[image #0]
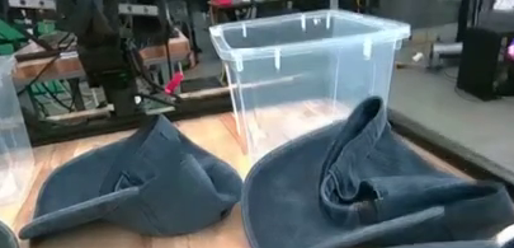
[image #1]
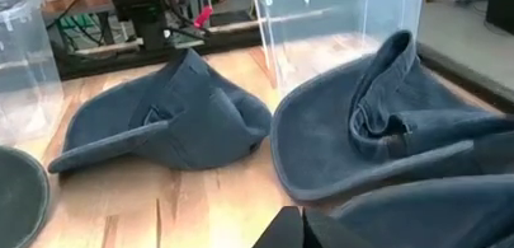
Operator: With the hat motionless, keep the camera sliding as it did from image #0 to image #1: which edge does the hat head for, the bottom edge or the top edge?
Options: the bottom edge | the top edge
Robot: the top edge
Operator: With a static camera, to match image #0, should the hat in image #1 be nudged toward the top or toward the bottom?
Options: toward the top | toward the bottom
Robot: toward the bottom
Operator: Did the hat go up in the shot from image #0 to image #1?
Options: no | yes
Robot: yes
